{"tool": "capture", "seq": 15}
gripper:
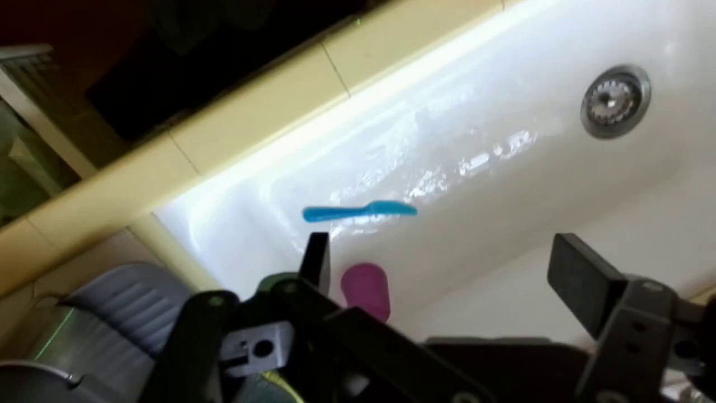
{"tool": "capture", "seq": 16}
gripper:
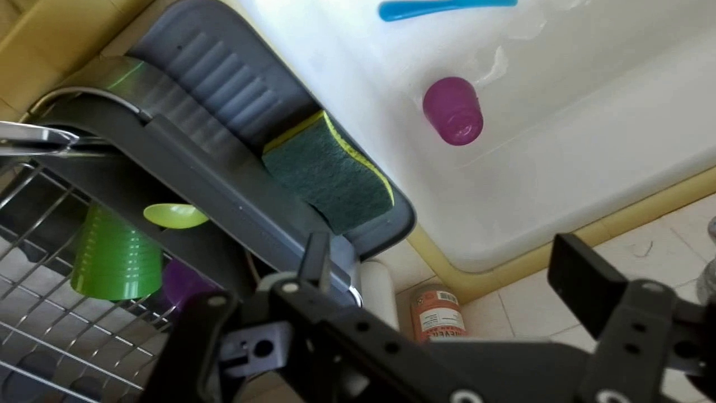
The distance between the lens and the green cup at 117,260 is 36.1 cm.
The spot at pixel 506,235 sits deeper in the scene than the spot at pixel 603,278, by 44.2 cm.
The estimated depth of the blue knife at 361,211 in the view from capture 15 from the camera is 62.1 cm.
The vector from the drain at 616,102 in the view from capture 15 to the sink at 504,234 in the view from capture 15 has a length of 25.8 cm.
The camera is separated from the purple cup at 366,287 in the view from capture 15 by 61.4 cm.
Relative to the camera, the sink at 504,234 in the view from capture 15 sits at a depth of 67.7 cm.
